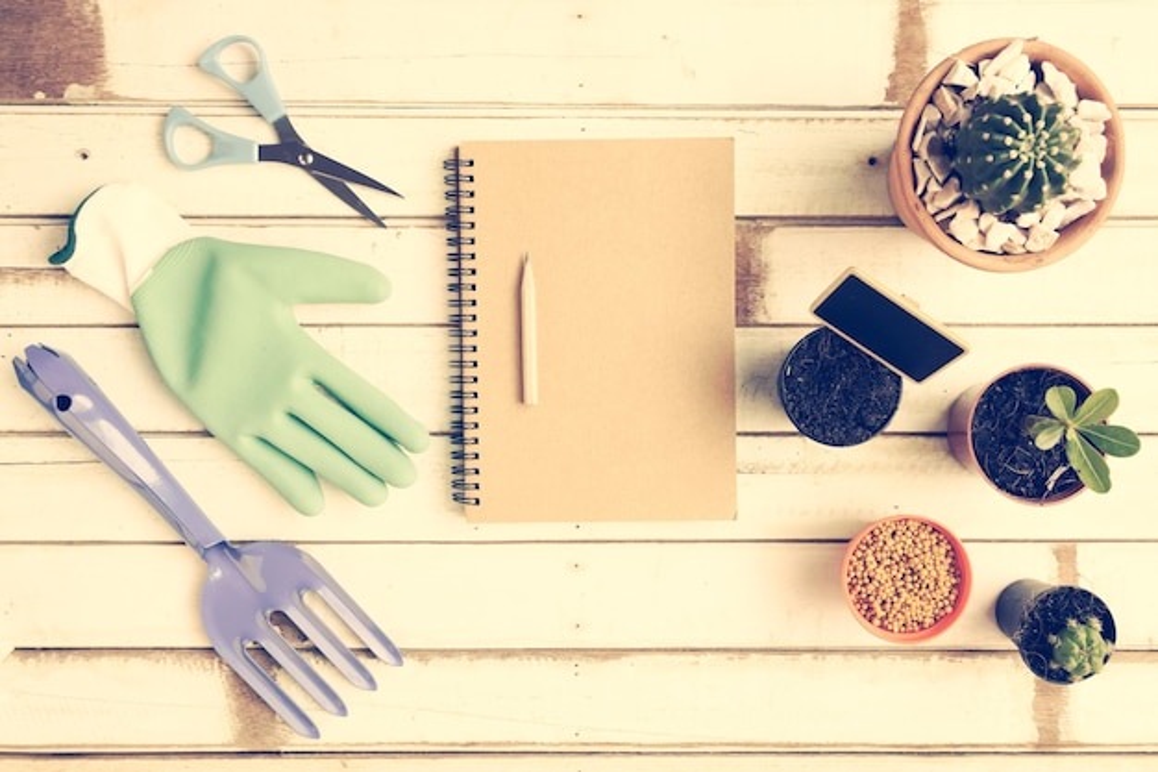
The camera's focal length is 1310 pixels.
Question: Work out how far the point at [894, 30] is from the camera's viewpoint. Roughly is fine. Reply in plain English.
Answer: 73 cm from the camera.

Question: From this vantage point, how far off is the gardening glove at [246, 347]? Roughly is fine. Reply in plain English.
Answer: Estimated at 73 cm.

Question: In this image, is the terracotta pot at [935, 230] over 100 cm away from the camera?
Answer: no

Question: Compute the depth of the scissors in camera coordinates. Roughly is fine. Reply in plain English.
Answer: Close to 73 cm.

Question: how far away is the point at [330, 400] from the camera in this shot
Roughly is fine. Reply in plain English.
Answer: 73 cm, roughly.

Question: Less than 30 cm between the lens and the kraft paper notebook cover?
Answer: no

